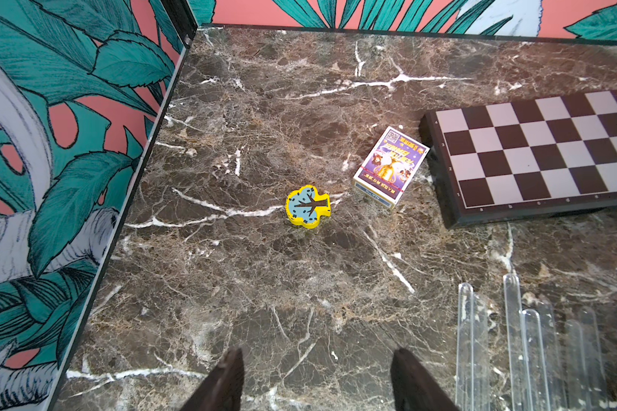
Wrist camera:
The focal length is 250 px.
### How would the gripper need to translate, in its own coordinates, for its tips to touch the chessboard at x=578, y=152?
31.3 centimeters right, 1.9 centimeters up, 23.5 centimeters forward.

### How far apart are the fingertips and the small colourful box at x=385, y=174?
~25.3 centimeters.

